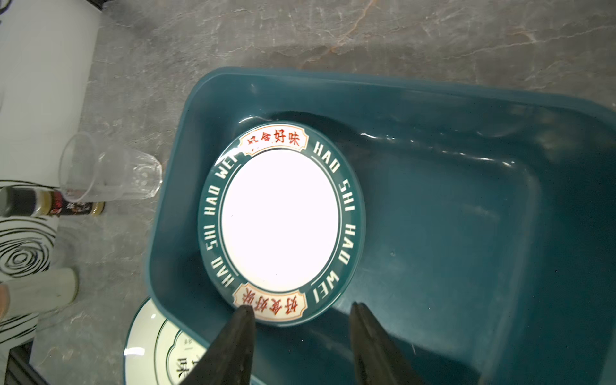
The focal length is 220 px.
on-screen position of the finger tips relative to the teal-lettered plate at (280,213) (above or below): Below.
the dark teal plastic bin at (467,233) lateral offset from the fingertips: Right by 5.9 inches.
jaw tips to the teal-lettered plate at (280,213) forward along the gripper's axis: 5.3 inches.
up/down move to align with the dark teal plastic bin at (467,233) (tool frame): Down by 1.2 inches.
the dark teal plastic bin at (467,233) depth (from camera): 7.6 inches.
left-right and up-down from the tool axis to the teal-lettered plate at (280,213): Left by 0.8 inches / down by 1.5 inches.
